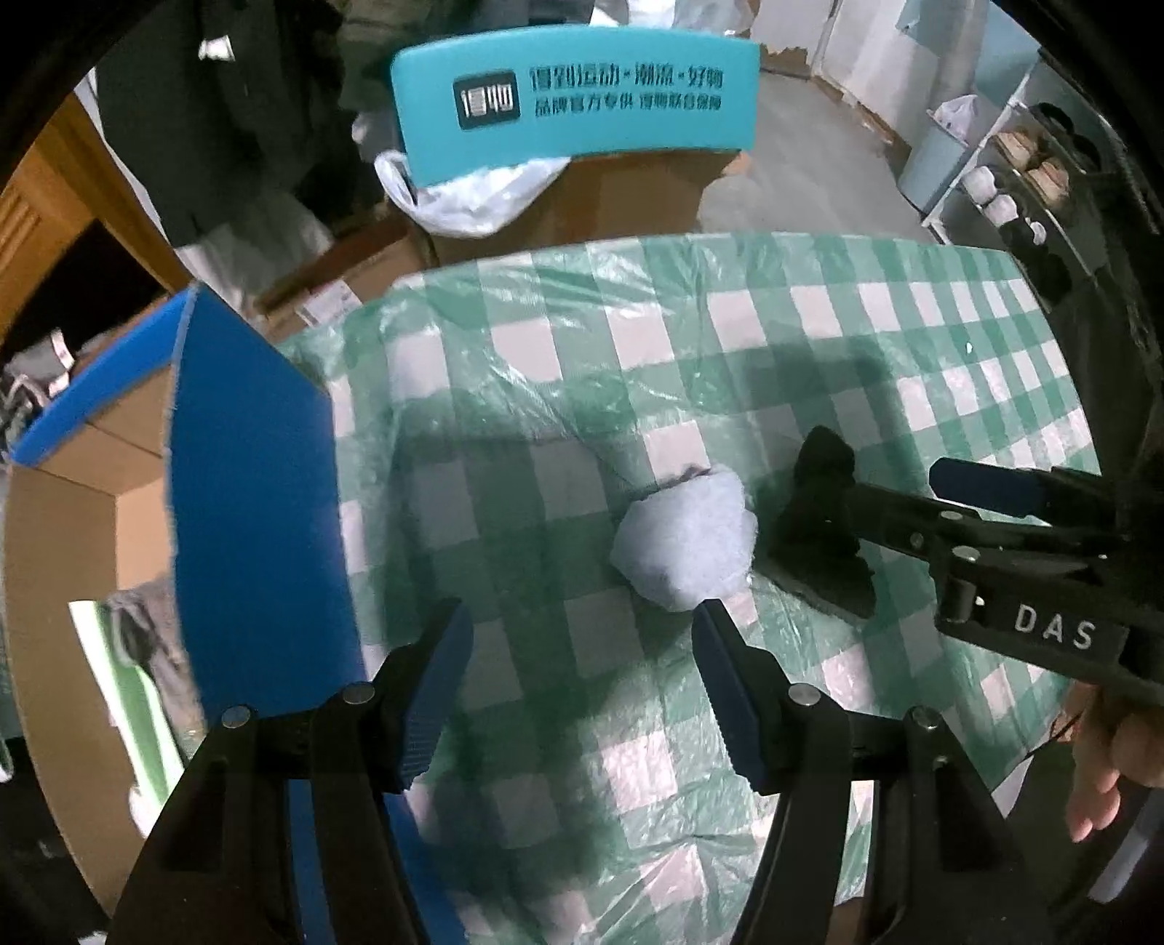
[request] Before I pick it up, is the pale grey balled sock seen at (684,546) wider than 3 centimetres?
[reply] yes
[request] closer one? the green checked tablecloth seen at (583,379) / the open blue-sided cardboard box seen at (248,524)
[reply] the open blue-sided cardboard box
